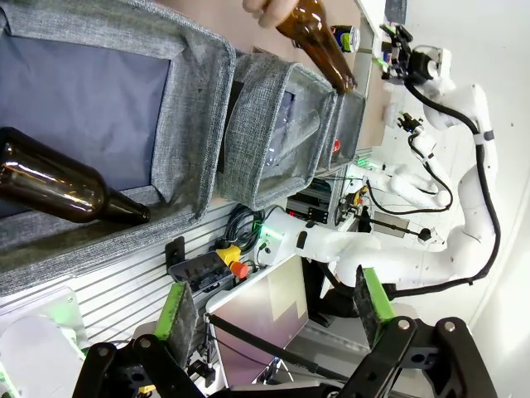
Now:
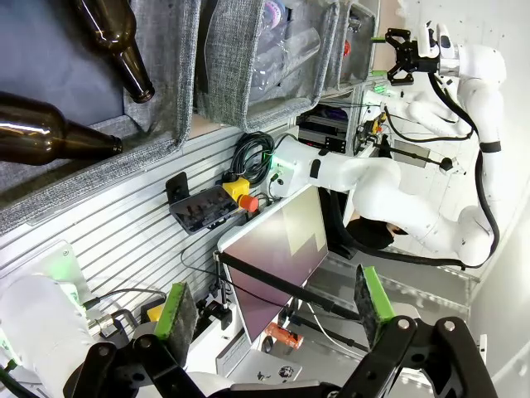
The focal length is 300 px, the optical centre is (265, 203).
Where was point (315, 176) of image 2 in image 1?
[302, 246]
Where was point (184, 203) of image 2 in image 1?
[182, 266]
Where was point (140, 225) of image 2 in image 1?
[138, 282]
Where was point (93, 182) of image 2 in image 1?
[129, 245]
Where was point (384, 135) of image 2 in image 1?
[365, 207]
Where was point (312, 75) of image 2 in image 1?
[307, 157]
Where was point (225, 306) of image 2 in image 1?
[210, 365]
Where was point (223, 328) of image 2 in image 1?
[206, 386]
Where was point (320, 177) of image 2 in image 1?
[305, 247]
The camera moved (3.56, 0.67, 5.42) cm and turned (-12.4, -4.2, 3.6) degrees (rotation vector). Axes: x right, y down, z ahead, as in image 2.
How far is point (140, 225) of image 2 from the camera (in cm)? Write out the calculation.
Match in image 1: (138, 282)
Lens distortion: too large to triangulate
Depth ~ 56.8 cm
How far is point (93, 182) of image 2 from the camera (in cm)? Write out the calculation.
Match in image 1: (129, 245)
Lens distortion: too large to triangulate
Depth ~ 22.8 cm
